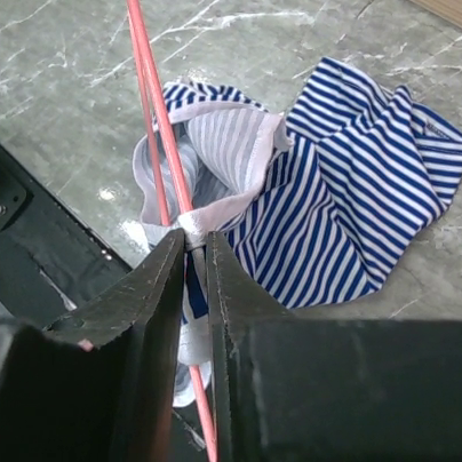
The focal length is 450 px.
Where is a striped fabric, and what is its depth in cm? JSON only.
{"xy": [366, 167], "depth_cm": 37.8}
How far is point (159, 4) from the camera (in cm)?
50.4
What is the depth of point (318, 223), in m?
0.40
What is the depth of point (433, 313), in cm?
37.5
